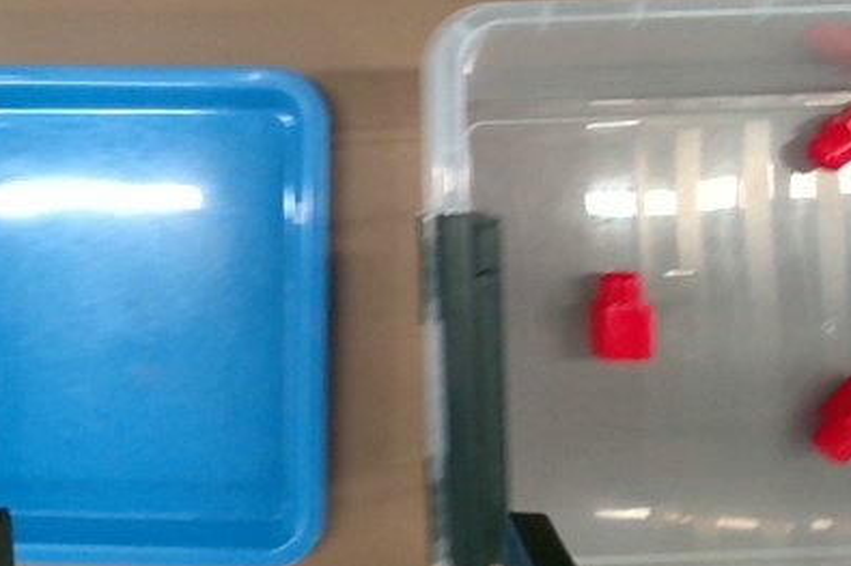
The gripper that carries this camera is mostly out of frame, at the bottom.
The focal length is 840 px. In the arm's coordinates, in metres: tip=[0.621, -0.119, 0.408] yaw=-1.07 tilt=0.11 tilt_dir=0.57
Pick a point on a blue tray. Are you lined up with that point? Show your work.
Blue tray: pixel (128, 220)
Where the gripper would land: (301, 349)
Offset right in the picture ≈ -0.118 m
Offset up in the picture ≈ 0.089 m
Picture right, in the arm's axes = (cos(yaw), sin(yaw)) = (cos(-1.07), sin(-1.07)) = (0.480, -0.877)
Picture up, in the arm's axes = (-sin(yaw), cos(yaw)) = (0.877, 0.480)
Move = offset right × picture right + offset up × picture up = -0.118 × (0.480, -0.877) + 0.089 × (0.877, 0.480) = (0.021, 0.146) m
New position = tip + move = (0.621, -0.119) + (0.021, 0.146) = (0.642, 0.027) m
Length of the move = √(0.021² + 0.146²) = 0.148 m
Lined up (within 0.02 m)? 0.148 ≥ 0.02, so no
